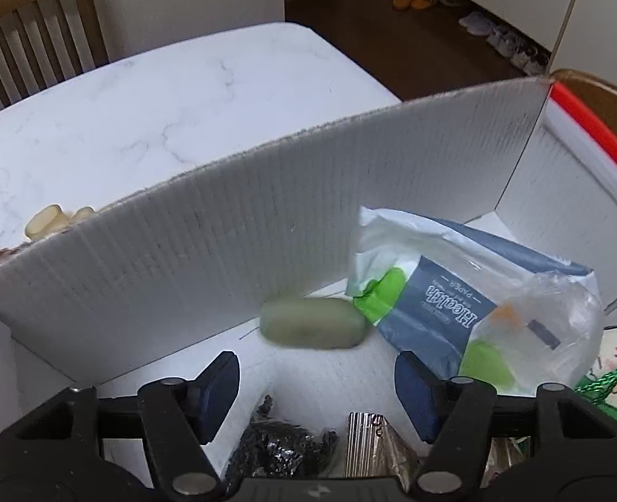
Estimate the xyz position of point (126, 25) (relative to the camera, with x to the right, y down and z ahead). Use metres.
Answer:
(-0.482, -0.596, 0.913)

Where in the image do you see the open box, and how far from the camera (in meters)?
(266, 201), 0.159 meters

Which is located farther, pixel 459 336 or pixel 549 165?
pixel 549 165

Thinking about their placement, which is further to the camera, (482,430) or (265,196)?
(265,196)

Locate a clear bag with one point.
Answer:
(545,330)

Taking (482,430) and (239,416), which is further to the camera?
(239,416)

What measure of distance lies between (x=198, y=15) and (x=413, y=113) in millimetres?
1091

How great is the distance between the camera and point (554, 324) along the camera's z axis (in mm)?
129

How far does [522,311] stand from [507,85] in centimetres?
10.5

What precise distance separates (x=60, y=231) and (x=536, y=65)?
81.64 inches

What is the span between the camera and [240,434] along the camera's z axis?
0.187 meters

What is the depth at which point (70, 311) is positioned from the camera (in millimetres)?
146

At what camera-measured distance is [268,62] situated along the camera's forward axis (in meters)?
0.363

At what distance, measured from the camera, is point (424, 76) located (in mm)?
1650

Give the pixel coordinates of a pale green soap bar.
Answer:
(314, 331)

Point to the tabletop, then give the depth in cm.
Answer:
(110, 112), 32.8 cm

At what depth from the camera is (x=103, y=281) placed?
0.144 metres

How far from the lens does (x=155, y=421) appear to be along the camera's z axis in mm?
79

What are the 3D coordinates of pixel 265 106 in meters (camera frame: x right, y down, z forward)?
(-0.035, -0.117, 0.325)

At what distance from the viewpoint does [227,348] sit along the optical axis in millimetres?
212

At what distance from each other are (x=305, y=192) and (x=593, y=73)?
1.828 metres

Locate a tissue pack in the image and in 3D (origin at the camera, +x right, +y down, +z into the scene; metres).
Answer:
(439, 302), at (0.051, 0.020, 0.155)
